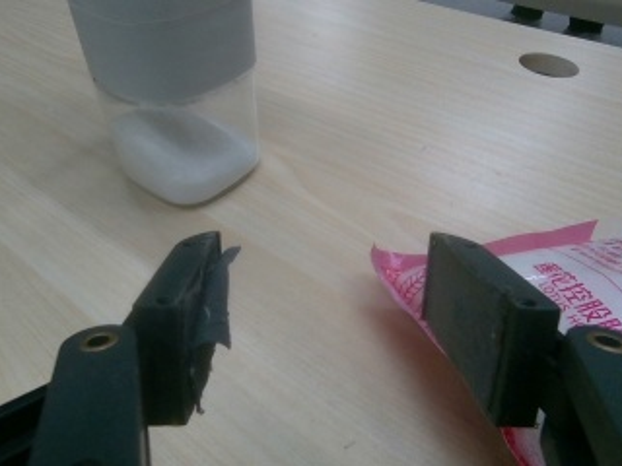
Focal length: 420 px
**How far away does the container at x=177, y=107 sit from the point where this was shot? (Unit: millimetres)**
Looks like 193 mm.

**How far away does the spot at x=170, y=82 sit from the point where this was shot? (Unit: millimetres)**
Looks like 181 mm.

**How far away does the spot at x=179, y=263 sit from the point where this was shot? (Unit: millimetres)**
Looks like 84 mm.

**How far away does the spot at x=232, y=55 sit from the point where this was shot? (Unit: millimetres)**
Looks like 195 mm.

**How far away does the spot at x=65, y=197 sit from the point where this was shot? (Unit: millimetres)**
Looks like 241 mm.

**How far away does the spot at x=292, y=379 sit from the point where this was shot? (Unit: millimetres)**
Looks like 175 mm.

